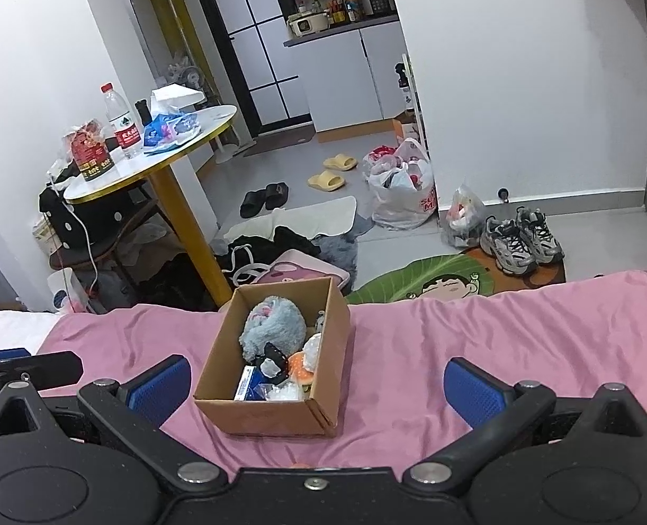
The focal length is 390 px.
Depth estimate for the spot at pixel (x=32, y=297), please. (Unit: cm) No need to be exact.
about 144cm
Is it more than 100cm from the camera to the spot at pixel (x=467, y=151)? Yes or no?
yes
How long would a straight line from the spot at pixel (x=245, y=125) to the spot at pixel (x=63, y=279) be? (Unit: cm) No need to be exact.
about 229cm
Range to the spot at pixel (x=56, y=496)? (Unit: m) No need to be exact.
about 0.04m
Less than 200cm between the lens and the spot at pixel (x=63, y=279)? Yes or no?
yes
